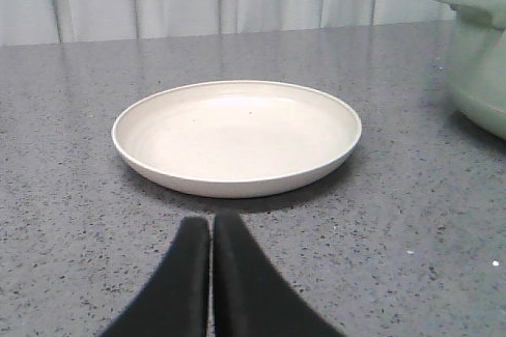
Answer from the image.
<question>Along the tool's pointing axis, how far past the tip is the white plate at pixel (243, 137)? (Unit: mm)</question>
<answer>301 millimetres</answer>
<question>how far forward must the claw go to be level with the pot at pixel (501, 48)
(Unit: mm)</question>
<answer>261 millimetres</answer>
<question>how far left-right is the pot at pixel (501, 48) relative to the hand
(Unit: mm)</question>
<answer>right 215 millimetres</answer>
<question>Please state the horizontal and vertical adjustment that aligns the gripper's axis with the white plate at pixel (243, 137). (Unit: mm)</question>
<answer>right 35 millimetres, then down 102 millimetres</answer>
